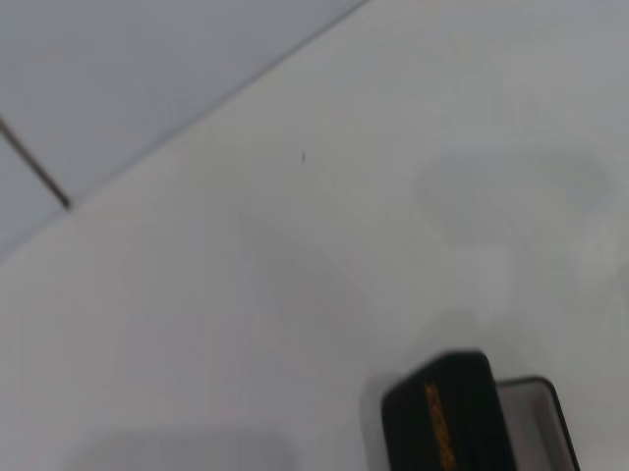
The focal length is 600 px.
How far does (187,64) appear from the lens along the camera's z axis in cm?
38.5

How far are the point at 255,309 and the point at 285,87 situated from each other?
0.527 ft

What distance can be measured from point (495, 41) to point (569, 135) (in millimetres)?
86

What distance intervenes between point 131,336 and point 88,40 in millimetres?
172

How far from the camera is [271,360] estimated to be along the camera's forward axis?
352 mm

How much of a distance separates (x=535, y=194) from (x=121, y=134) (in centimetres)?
26.2

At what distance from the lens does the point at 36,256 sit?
0.385 metres

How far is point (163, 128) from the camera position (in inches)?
16.06

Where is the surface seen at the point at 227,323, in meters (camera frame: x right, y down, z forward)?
(-0.049, 0.052, 0.364)

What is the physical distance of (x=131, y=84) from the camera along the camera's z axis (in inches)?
14.57

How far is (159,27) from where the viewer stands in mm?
353

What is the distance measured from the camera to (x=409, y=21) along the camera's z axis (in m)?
0.428

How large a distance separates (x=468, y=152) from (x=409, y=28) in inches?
4.25

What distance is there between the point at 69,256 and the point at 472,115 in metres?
0.276

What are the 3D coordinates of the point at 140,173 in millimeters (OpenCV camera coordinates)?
(-115, -45, 411)

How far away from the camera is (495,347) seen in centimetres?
33.9

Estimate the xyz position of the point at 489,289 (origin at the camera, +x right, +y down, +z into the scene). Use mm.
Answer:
(107, 30, 352)

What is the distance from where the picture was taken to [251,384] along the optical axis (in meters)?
0.347
